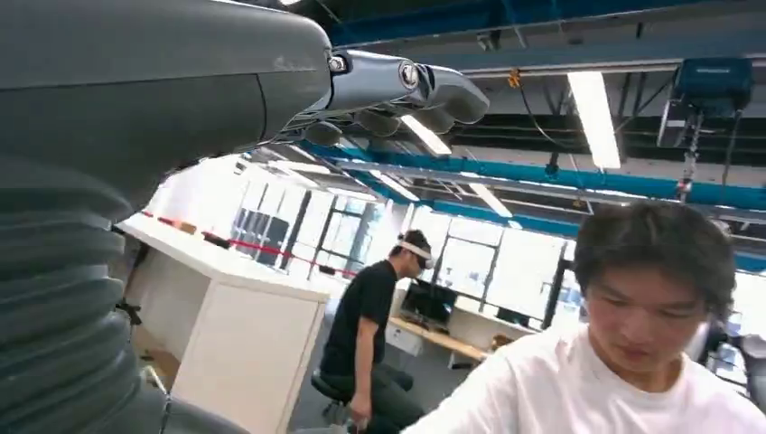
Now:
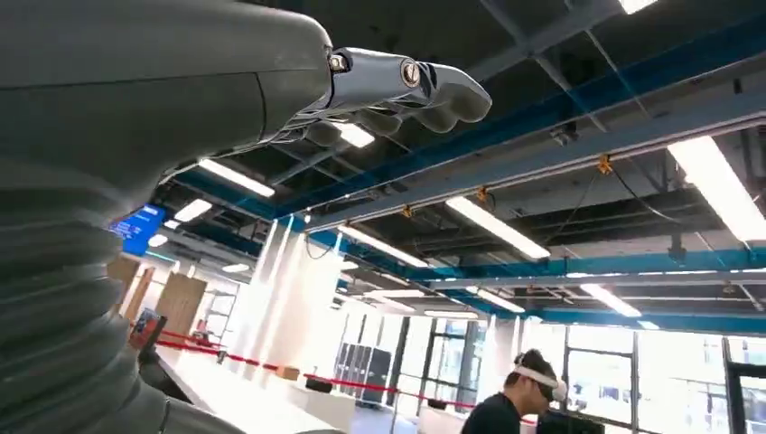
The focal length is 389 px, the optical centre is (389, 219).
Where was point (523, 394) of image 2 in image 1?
[403, 263]
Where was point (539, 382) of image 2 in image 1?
[417, 255]
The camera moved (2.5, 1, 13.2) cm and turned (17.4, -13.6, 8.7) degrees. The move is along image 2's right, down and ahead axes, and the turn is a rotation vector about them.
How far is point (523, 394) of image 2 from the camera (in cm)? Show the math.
Same point in image 1: (403, 263)
Lens distortion: small
Without the rotation = (403, 263) rotated by (-17.4, 13.6, -8.7) degrees = (521, 385)
Parallax in y = 385 - 394 = -9 px, too small to triangulate
Depth by eye ≈ 157.4 cm
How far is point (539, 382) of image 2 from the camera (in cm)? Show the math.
Same point in image 1: (417, 255)
Lens distortion: small
Without the rotation = (417, 255) rotated by (-17.4, 13.6, -8.7) degrees = (536, 374)
Parallax in y = 374 - 382 = -8 px, too small to triangulate
Depth by eye ≈ 156.8 cm
